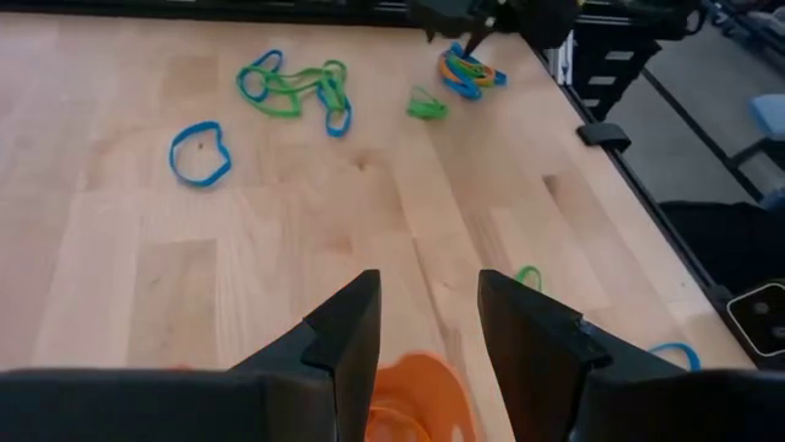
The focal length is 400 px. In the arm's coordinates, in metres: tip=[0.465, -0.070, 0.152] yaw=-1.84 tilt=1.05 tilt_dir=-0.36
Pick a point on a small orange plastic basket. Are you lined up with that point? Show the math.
Small orange plastic basket: pixel (421, 409)
Spot straight below the gripper: (370, 427)
Offset right in the picture ≈ 0.025 m
Offset up in the picture ≈ 0.006 m
Picture right, in the arm's axes = (cos(yaw), sin(yaw)) = (cos(-1.84), sin(-1.84)) = (-0.266, -0.964)
Picture up, in the arm's axes = (-sin(yaw), cos(yaw)) = (0.964, -0.266)
Move = offset right × picture right + offset up × picture up = 0.025 × (-0.266, -0.964) + 0.006 × (0.964, -0.266) = (-0.001, -0.026) m
Goal = tip + move = (0.465, -0.070) + (-0.001, -0.026) = (0.464, -0.096) m
Distance to move = √((-0.001)² + (-0.026)²) = 0.026 m
Lined up (within 0.02 m)? 0.026 ≥ 0.02, so no
